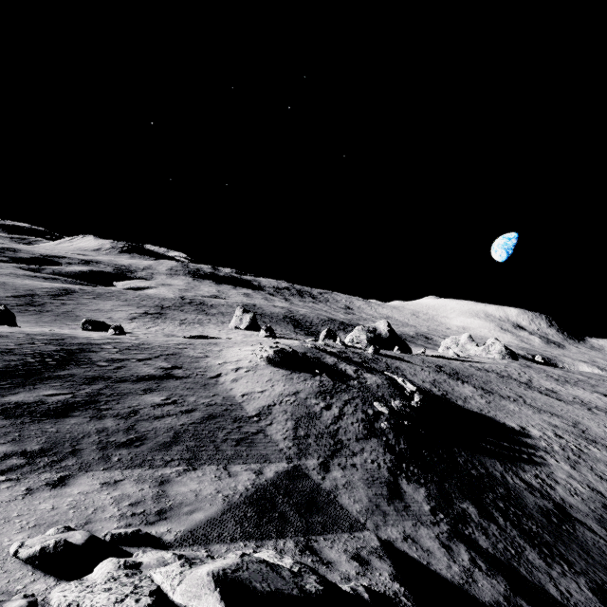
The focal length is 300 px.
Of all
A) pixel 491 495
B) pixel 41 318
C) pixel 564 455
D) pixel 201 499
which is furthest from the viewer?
pixel 41 318

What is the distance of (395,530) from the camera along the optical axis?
9.08 m

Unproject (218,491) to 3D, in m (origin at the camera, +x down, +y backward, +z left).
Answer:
(4.74, -7.64, 2.14)

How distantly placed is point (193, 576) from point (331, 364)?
24.1 meters

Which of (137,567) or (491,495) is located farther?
(491,495)

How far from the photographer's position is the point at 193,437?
1085 cm

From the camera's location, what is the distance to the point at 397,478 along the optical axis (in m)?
12.8

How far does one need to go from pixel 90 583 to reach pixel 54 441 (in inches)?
271

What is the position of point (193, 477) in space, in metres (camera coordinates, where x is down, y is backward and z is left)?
(4.78, -8.33, 3.03)

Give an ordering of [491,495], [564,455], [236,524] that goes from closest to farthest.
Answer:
[236,524]
[491,495]
[564,455]

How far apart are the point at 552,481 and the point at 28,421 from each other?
81.9ft

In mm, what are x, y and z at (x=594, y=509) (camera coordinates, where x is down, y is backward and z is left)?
(10397, -15297, -14652)

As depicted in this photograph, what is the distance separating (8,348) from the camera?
14.6 metres

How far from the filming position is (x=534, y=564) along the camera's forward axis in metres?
9.55

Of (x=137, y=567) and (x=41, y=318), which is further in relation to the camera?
(x=41, y=318)

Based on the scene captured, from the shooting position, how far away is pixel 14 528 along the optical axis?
15.7 ft

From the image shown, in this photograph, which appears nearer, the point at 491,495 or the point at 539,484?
the point at 491,495

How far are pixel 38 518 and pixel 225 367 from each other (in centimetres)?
1504

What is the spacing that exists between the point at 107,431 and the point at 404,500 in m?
10.6

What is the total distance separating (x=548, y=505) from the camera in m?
14.5

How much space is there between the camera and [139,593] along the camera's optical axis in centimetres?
298

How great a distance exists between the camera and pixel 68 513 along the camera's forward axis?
549cm

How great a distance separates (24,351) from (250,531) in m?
15.1
